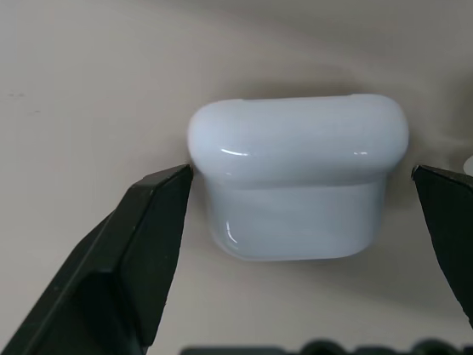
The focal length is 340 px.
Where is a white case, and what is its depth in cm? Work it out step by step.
Location: (298, 177)
Opposite edges: (205, 182), (388, 174)
Span in pixels = sqrt((388 - 205)^2 + (182 - 174)^2) = 183 px
Physical span ≈ 4.7 cm
Depth = focal length * physical span / span in pixels = 340 * 4.7 / 183 = 8.7 cm
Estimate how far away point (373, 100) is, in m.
0.082
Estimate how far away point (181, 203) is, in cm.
8.8
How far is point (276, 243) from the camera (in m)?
0.092
